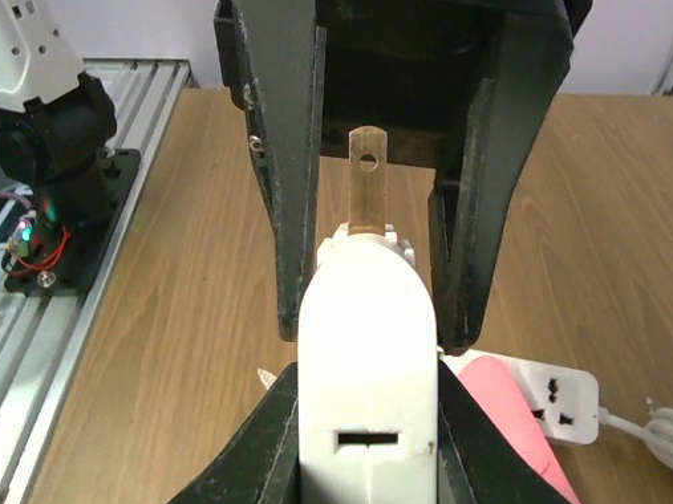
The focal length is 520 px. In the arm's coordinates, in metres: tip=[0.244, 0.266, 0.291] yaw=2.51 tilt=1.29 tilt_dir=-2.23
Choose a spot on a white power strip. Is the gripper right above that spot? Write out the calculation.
White power strip: at (562, 395)
Where the gripper would land: (367, 391)
Error right in the image: about 0.155 m
Error up in the image: about 0.131 m
Image right, in the arm's axes = (cos(yaw), sin(yaw)) = (cos(2.51), sin(2.51)) = (-0.807, 0.590)
Image up, in the arm's axes = (-sin(yaw), cos(yaw)) = (-0.590, -0.807)
Move = error right * image right + error up * image up = 0.155 * (-0.807, 0.590) + 0.131 * (-0.590, -0.807) = (-0.202, -0.014) m
New position = tip + move = (0.244, 0.266) + (-0.202, -0.014) = (0.042, 0.252) m
Length of the move = sqrt((-0.202)^2 + (-0.014)^2) = 0.202 m
Lined up (within 0.02 m)? 0.202 >= 0.02, so no
